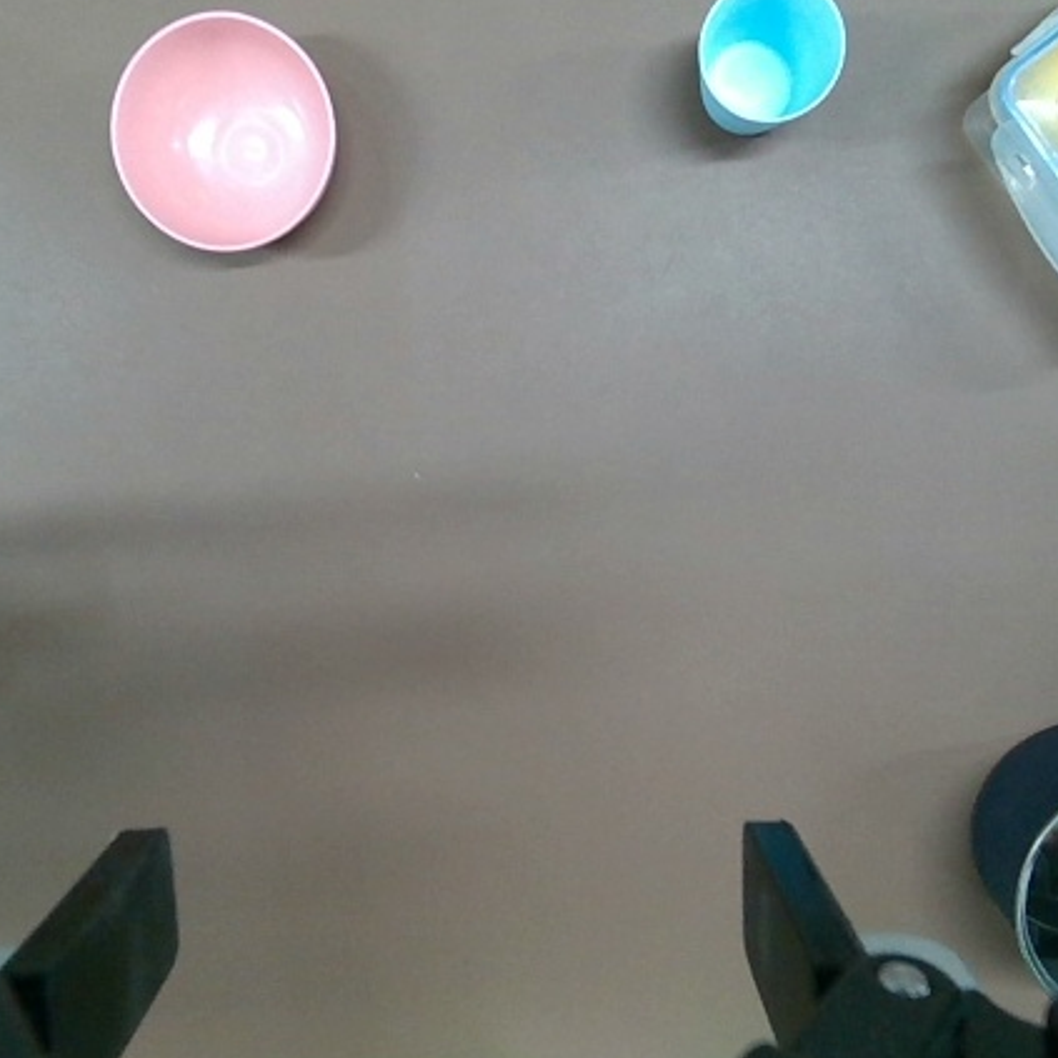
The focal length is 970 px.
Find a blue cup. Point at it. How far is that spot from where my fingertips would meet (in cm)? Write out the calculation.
Where the fingertips would meet: at (462, 836), depth ≈ 16.4 cm
Blue cup: at (774, 41), depth ≈ 56.8 cm
Forward = object depth - fingertip depth = 56.8 - 16.4 = 40.4 cm
Right of the fingertips ≈ 15.7 cm
Down from the fingertips ≈ -32.1 cm
Straight-line distance = √(forward² + right² + down²) = √(40.4² + 15.7² + (-32.1)²) = 53.9 cm
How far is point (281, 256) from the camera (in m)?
0.620
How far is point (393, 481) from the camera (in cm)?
63.6
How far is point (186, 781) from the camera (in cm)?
67.8
